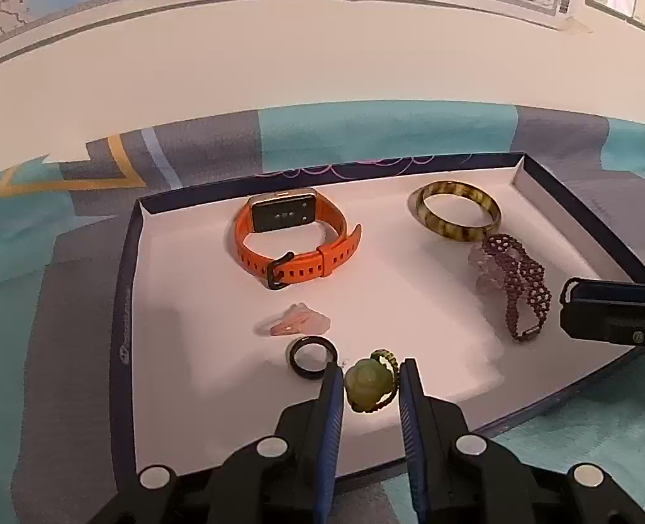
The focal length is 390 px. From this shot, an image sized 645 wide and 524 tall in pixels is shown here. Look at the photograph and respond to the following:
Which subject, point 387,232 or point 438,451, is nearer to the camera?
point 438,451

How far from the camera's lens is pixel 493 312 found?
0.651ft

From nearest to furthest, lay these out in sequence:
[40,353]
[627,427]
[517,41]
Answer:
[627,427]
[40,353]
[517,41]

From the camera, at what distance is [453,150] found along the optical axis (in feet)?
1.114

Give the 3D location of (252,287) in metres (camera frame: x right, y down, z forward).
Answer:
(-0.039, 0.014, 0.210)

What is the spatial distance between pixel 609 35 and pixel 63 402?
592 mm

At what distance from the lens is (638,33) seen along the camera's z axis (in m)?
0.301

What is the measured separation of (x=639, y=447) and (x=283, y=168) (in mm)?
314

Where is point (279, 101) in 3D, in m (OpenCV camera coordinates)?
(-0.037, -0.131, 0.296)

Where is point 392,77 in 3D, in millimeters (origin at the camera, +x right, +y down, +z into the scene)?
(57, -161, 305)

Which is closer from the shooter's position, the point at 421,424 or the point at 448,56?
the point at 421,424

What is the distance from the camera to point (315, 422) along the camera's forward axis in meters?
0.089

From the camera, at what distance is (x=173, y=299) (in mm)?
202

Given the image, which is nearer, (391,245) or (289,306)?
(289,306)

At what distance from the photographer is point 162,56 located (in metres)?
0.246

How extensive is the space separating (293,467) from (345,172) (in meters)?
0.208

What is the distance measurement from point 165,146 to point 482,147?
0.945ft

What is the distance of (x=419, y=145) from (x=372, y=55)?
92mm

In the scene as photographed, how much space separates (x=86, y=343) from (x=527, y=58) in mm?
438

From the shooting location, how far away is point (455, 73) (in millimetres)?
314

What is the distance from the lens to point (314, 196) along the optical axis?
23.5 centimetres

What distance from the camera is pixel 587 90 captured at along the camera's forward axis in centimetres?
35.0

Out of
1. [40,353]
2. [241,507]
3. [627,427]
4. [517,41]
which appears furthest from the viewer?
[517,41]
